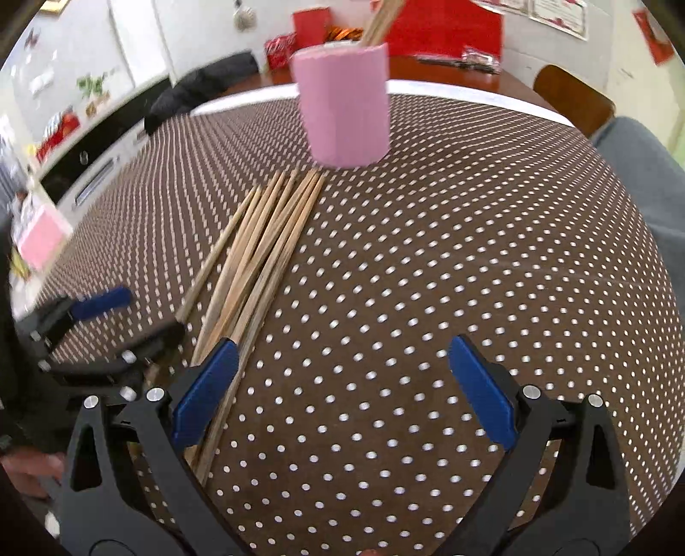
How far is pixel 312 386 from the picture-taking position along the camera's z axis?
0.409ft

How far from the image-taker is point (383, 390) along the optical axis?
0.12 meters

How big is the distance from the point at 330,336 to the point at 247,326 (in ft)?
0.16

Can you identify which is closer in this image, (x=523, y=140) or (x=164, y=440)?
(x=164, y=440)

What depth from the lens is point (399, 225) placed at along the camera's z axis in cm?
18.3

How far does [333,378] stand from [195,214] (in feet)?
0.66

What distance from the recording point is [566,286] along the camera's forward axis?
13.5cm

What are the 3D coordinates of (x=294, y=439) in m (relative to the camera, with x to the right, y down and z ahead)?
(-0.025, 0.087, 0.108)

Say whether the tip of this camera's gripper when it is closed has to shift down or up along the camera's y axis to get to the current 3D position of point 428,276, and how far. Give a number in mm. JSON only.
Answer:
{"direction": "up", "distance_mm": 29}

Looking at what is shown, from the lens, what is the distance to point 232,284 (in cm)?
16.3

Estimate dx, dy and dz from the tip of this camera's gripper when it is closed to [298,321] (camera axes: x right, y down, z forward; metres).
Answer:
(-0.028, -0.003, 0.019)

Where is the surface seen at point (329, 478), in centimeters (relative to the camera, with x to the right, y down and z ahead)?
(-0.7, 10.3, 9.4)

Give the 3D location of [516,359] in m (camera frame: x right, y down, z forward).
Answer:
(0.095, 0.053, 0.116)

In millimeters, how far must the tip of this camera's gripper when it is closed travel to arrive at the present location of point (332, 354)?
15

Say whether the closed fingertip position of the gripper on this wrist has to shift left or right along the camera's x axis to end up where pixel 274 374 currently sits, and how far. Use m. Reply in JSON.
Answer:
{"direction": "left", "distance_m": 0.039}

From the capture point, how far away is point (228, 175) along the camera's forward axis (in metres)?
0.26

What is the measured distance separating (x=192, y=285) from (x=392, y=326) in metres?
0.14

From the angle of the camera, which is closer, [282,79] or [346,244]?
[346,244]

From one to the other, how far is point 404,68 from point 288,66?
36.5cm

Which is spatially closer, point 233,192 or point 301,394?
point 301,394

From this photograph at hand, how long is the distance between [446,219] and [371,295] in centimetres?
8.2

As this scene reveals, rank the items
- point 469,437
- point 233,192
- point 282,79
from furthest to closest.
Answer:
point 282,79, point 233,192, point 469,437

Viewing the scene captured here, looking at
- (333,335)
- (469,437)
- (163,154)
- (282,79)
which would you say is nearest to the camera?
(469,437)

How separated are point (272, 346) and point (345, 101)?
0.19 metres

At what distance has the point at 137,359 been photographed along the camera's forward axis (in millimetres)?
100

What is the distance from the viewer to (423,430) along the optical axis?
10.4 centimetres

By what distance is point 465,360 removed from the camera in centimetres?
9.2
